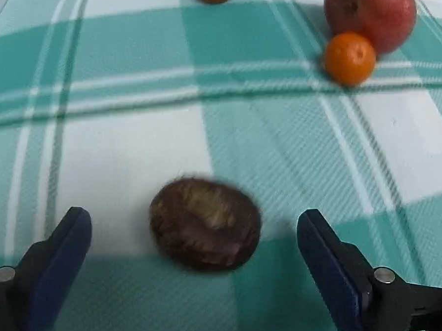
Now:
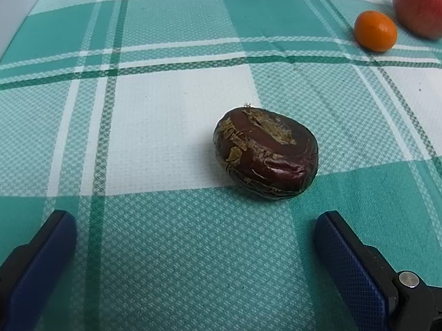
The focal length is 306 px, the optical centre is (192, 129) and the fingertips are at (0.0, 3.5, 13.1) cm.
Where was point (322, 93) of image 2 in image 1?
[279, 137]
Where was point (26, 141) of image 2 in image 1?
out of view
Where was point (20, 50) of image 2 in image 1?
out of view
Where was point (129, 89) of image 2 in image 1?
[76, 138]
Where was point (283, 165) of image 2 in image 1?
[216, 251]
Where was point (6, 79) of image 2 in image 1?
out of view
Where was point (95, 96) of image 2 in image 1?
[43, 147]
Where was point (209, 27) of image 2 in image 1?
[164, 54]
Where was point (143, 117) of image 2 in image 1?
[89, 174]
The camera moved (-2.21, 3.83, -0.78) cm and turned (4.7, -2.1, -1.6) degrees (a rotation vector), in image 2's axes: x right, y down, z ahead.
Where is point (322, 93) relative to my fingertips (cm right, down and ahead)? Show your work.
In image 1: (279, 137)
Lens distortion: large, but it mostly cancels out here
Corrected for the turn = (279, 137) rotated by (-4.7, 2.1, 1.6) degrees = (291, 165)
Disparity in y = 165 - 93 = 72 px
Pixels from centre = 165 - 129 = 36 px
Depth = (focal length · move down - pixels from centre · move ahead) / disparity = (306 · 3.83 - 36 · (-0.78)) / 72 = (1171.98 - (-28.08)) / 72 = 1200.06 / 72 = 16.7 cm
Right of the camera ≈ 7.6 cm
Down from the camera ≈ -2.1 cm
Offset = (right, down, depth) - fingertips = (7.6, -2.1, 16.7) - (0.0, 3.5, 13.1) = (7.6, -5.6, 3.6) cm
If I closed now, would that point be between the fingertips? no
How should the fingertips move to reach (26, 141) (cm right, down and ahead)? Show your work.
In image 1: out of view, so can't triangulate
Estimated depth ≈ 14.3 cm
Right of the camera ≈ -8.7 cm
Down from the camera ≈ 0.6 cm
Offset = (right, down, depth) - fingertips = (-8.7, 0.6, 14.3) - (0.0, 3.5, 13.1) = (-8.7, -2.9, 1.2) cm
If I closed now, would that point be between the fingertips? no
